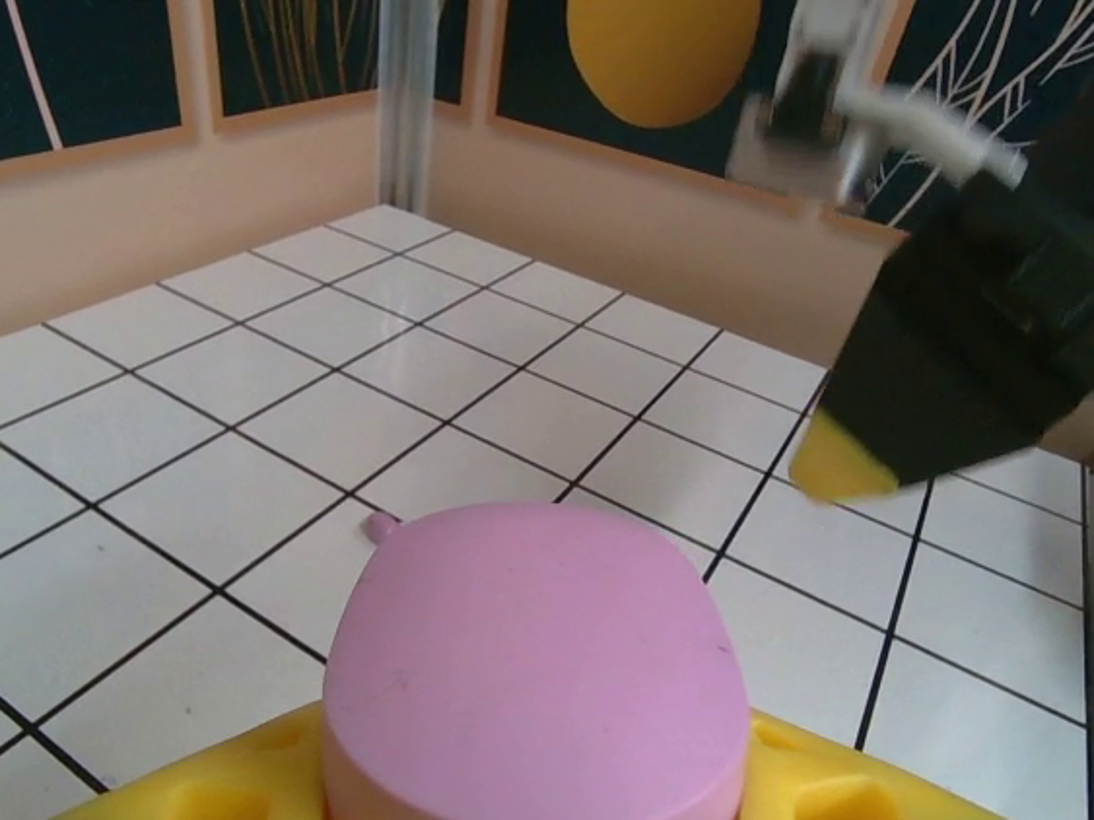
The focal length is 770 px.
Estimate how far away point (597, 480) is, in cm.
49.8
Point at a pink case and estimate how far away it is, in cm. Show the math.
Location: (535, 747)
Opposite edges: (327, 717), (747, 717)
Apparent size = 747 − 327 = 420 px
Real size ≈ 3.6 cm
Distance = focal length × real size ÷ apparent size = 770 × 3.6 ÷ 420 = 6.6 cm
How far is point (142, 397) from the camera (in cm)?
50.7
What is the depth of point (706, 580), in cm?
43.8
